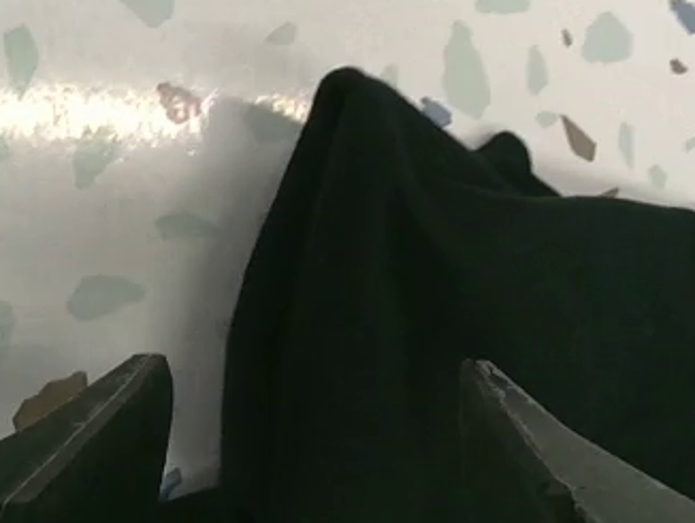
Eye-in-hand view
**Question:** How far does the camera sit from the cloth at <580, 361>?
**Answer:** ~23.9 centimetres.

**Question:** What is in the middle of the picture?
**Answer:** It is a dark, folded piece of cloth.

**Question:** Between the cloth at <580, 361> and the surface at <638, 127>, what's the distance?
**Answer:** ~8.2 centimetres.

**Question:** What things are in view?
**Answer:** Dark cloth, speckled surface, two gripper fingers

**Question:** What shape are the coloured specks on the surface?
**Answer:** They are irregular, angular chip shapes.

